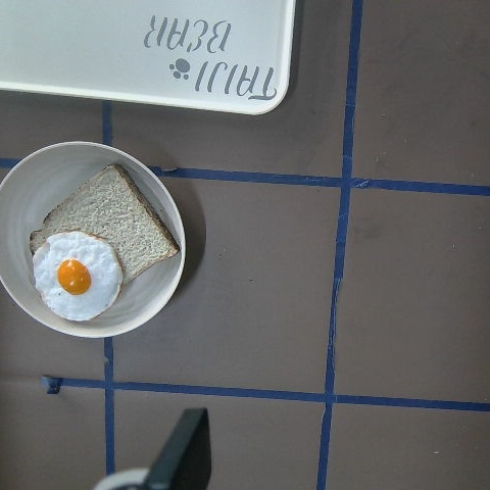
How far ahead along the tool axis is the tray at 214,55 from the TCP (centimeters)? Approx. 33.0 cm.
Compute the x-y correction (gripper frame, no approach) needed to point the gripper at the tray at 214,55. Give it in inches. 4.4 in left, 8.2 in up.
